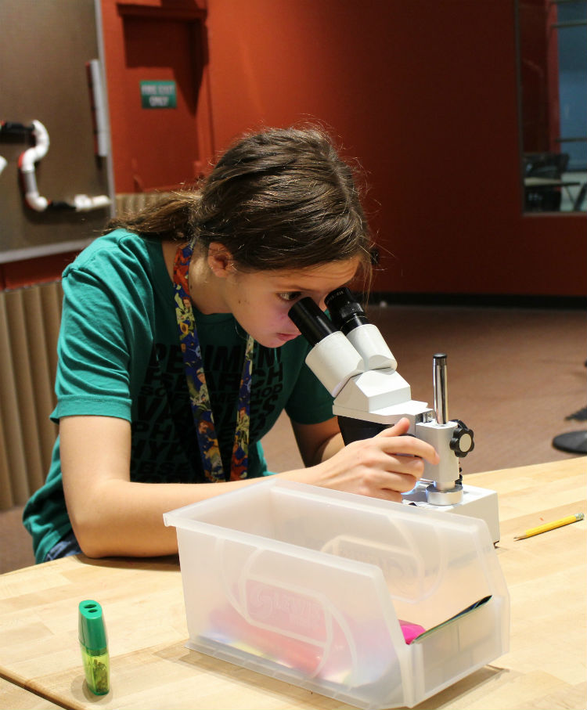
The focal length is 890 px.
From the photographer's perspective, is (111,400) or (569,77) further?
(569,77)

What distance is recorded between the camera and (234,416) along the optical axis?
155cm

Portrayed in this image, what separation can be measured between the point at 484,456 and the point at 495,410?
63 centimetres

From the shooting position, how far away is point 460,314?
6.55 m

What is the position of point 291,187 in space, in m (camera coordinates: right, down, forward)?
(0.00, -0.23, 1.23)

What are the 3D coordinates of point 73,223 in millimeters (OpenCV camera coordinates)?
(-823, -491, 3305)

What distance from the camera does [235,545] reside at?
878 millimetres

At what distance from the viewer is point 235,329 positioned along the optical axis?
1497mm

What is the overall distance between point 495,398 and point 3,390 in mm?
2460

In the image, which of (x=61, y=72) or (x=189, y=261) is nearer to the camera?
(x=189, y=261)

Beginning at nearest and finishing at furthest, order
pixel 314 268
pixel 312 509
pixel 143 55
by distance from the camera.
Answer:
1. pixel 312 509
2. pixel 314 268
3. pixel 143 55

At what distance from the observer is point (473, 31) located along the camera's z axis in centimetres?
629

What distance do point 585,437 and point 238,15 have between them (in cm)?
388

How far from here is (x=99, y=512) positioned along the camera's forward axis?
3.89 ft

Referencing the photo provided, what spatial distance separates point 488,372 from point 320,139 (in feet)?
12.5

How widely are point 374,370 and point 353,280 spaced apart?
0.79ft

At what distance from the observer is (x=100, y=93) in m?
3.33

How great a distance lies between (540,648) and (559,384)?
3948 millimetres

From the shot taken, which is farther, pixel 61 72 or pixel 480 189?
pixel 480 189

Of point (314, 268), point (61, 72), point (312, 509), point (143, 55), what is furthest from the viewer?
point (143, 55)

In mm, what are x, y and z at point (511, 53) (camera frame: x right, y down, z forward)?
(1533, -2120, 6227)

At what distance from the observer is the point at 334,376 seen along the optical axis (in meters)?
1.14

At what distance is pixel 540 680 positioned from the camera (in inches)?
33.4
